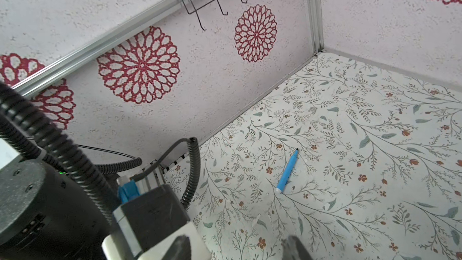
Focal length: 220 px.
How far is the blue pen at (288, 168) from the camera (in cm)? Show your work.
True size ≈ 11.2 cm
Opposite edges: (279, 190), (297, 148)
Size in the image = √((297 − 279)² + (190 − 148)²) = 46 px
Distance from the camera = focal length × true size ÷ size in the image = 220 × 11.2 ÷ 46 = 53.6 cm
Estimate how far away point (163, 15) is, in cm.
55.2
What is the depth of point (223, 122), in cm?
83.3
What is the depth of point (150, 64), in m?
0.616
